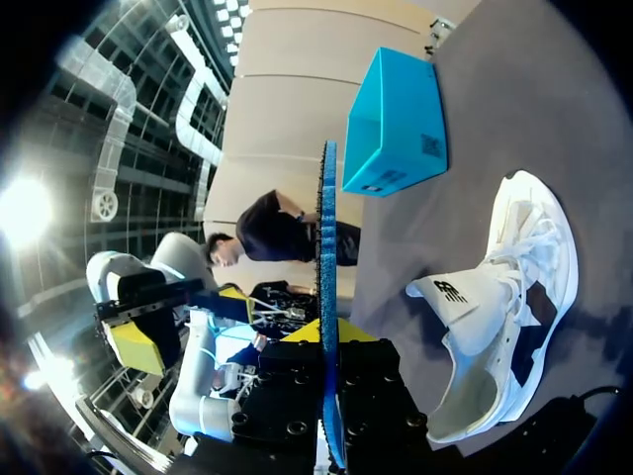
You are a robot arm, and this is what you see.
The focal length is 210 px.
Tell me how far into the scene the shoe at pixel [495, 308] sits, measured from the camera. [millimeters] About 100 millimeters from the camera.
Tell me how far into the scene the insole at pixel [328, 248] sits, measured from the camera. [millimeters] About 75 millimeters from the camera.
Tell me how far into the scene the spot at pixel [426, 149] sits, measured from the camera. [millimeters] About 321 millimeters from the camera.
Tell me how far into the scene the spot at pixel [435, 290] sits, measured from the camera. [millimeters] About 113 millimeters from the camera.
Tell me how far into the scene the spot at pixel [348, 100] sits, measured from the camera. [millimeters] About 1581 millimeters from the camera.
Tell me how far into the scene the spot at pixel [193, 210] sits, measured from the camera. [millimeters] About 5480 millimeters from the camera.
